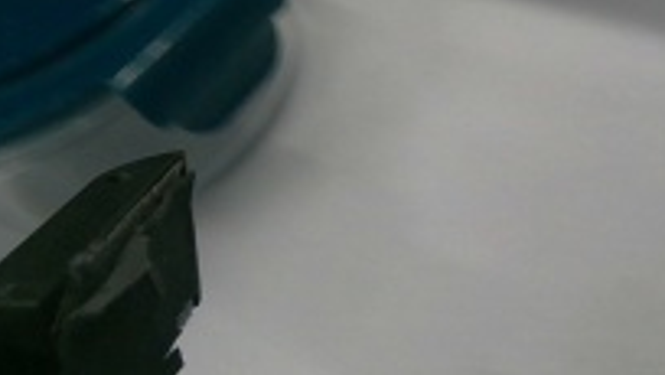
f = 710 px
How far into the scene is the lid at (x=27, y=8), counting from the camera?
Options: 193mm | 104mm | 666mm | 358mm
193mm
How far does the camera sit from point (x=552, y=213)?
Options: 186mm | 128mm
186mm
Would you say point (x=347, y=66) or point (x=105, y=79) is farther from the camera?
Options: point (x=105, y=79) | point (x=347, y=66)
point (x=347, y=66)
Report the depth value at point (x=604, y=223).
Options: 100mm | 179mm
179mm
